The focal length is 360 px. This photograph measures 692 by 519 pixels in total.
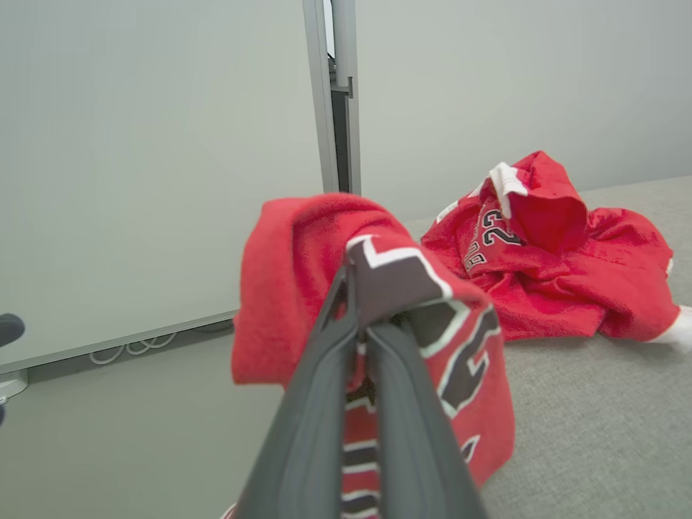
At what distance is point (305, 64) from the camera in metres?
0.550

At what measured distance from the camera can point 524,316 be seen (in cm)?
23.7

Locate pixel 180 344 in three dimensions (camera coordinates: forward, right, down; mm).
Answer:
(791, -362, 187)

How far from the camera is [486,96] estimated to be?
0.656 meters

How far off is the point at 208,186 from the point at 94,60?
0.223 m

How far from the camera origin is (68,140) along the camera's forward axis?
1.697 ft

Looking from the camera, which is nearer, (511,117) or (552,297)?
(552,297)

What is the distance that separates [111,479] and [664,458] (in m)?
0.696

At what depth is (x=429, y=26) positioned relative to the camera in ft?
1.858

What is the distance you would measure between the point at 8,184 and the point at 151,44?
0.298 m

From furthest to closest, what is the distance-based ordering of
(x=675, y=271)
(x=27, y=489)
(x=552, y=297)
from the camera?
(x=27, y=489) → (x=675, y=271) → (x=552, y=297)

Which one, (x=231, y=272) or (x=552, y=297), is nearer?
(x=552, y=297)

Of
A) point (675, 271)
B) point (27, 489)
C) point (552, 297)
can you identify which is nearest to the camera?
point (552, 297)

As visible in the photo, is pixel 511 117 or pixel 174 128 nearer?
pixel 174 128

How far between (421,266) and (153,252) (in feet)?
2.173

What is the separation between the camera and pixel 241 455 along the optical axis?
567 millimetres

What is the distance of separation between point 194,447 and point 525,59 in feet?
2.967

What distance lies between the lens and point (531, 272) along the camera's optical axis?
255mm

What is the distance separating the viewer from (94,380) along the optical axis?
72.6cm

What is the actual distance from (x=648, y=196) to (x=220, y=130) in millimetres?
616

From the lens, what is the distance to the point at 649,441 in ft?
0.576

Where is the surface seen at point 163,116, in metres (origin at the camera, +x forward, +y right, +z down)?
(0.536, -0.274, -0.215)

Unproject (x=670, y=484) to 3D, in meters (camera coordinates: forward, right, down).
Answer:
(0.158, 0.160, 0.112)
